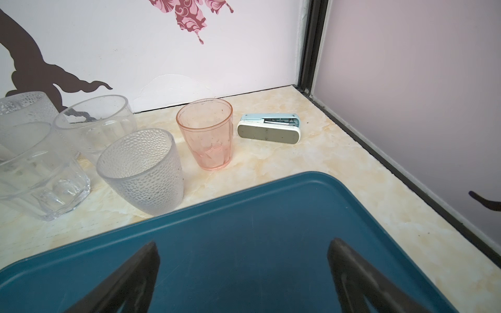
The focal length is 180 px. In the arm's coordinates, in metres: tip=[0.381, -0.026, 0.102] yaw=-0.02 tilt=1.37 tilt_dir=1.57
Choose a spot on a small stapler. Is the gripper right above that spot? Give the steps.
Small stapler: at (268, 127)
Going straight down, the gripper lands at: (253, 304)
Gap right in the image ≈ 0.033 m
Gap up in the image ≈ 0.211 m
Image right, in the arm's axes = (cos(yaw), sin(yaw)) = (cos(-0.02), sin(-0.02)) = (1.000, -0.020)
Image up, in the arm's axes = (-sin(yaw), cos(yaw)) = (0.020, 1.000)
Move = gap right × image right + gap up × image up = 0.033 × (1.000, -0.020) + 0.211 × (0.020, 1.000) = (0.037, 0.210) m
Target = tip + move = (0.381, -0.026) + (0.037, 0.210) = (0.418, 0.184) m
Distance to move = √(0.037² + 0.210²) = 0.213 m
Lined up (within 0.02 m)? 0.213 ≥ 0.02, so no
